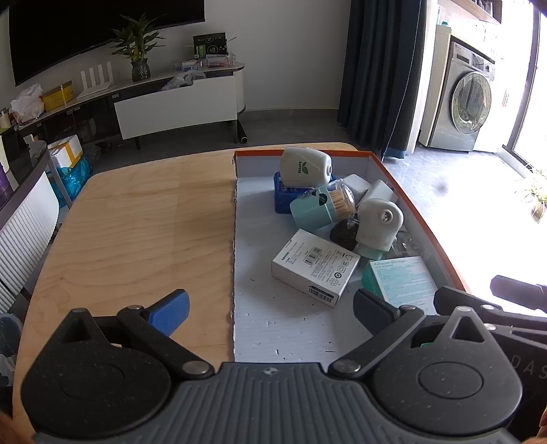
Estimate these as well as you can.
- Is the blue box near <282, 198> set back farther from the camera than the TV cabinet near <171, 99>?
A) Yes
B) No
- B
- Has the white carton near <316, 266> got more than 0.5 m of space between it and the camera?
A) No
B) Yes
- A
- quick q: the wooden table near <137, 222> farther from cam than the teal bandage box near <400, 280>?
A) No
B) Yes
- B
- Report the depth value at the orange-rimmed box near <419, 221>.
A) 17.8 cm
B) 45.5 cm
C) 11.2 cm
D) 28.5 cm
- D
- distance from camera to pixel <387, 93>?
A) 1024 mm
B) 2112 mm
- A
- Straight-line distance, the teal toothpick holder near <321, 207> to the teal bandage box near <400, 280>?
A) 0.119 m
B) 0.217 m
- A
